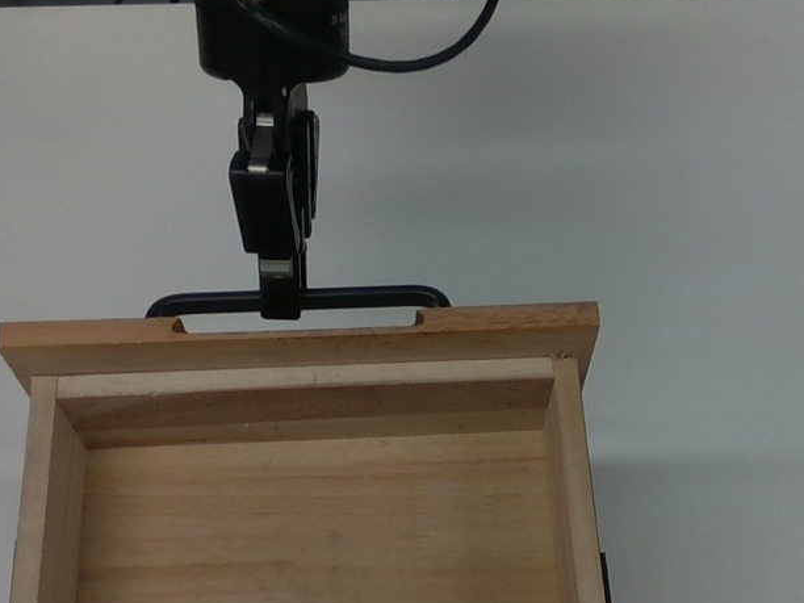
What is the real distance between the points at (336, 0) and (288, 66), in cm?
4.1
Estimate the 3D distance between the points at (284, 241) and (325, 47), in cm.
9.5
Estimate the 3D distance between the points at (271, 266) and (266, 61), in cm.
10.7
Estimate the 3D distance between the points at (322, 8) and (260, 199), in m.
0.094
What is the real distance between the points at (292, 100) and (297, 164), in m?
0.032
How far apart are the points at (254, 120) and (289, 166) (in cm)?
3.1
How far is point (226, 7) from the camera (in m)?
0.549
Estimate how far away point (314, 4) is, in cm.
55.2
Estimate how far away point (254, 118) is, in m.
0.566
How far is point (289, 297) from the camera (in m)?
0.623
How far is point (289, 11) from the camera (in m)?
0.546
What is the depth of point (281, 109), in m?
0.563
